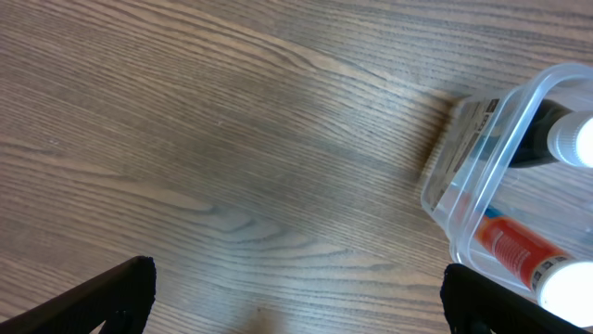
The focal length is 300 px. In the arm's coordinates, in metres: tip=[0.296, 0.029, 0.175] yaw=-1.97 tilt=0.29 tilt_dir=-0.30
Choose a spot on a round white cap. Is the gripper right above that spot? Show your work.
Round white cap: at (571, 131)
Spot straight below the gripper: (301, 170)
Offset right in the picture ≈ 0.141 m
Offset up in the picture ≈ 0.043 m
Picture right, in the arm's axes = (cos(yaw), sin(yaw)) = (cos(-1.97), sin(-1.97)) = (-0.389, -0.921)
Picture up, in the arm's axes = (-sin(yaw), cos(yaw)) = (0.921, -0.389)
Move = offset right · picture right + offset up · picture up = 0.141 · (-0.389, -0.921) + 0.043 · (0.921, -0.389) = (-0.015, -0.147) m
Goal = tip + move = (0.296, 0.029) + (-0.015, -0.147) = (0.281, -0.118) m
Length of the move = √((-0.015)² + (-0.147)²) = 0.148 m
Lined up (within 0.02 m)? 0.148 ≥ 0.02, so no
